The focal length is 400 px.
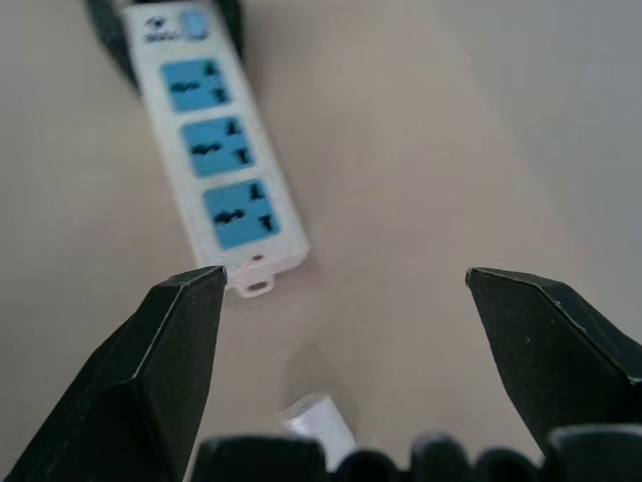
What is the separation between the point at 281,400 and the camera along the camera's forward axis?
210mm

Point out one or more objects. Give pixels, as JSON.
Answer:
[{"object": "white charger", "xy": [318, 419]}]

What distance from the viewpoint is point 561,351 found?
6.8 centimetres

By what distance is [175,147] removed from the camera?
206 mm

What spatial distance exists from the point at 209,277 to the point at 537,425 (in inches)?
2.93

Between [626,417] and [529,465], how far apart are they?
0.020 metres

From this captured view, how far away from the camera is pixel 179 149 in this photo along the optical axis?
0.206 metres

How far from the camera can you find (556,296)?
72 millimetres

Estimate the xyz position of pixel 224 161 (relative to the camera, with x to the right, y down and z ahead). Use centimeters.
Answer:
(-4.9, -4.2, 21.1)

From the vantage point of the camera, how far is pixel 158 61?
0.221m

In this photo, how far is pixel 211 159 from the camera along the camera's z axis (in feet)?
0.685

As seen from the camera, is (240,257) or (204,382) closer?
(204,382)

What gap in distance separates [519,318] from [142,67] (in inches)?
8.82

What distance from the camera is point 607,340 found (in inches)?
2.47

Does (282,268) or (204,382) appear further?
(282,268)

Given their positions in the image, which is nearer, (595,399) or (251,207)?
(595,399)

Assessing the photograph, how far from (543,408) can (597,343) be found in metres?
0.019

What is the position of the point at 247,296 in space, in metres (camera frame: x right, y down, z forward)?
(-0.038, 0.032, 0.223)
